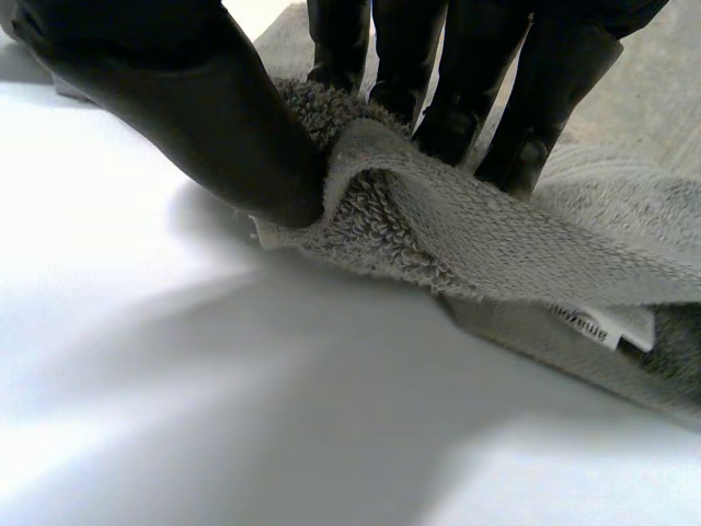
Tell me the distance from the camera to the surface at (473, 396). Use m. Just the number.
0.258
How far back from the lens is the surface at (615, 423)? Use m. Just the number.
0.262
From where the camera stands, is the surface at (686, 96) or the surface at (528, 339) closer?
surface at (528, 339)
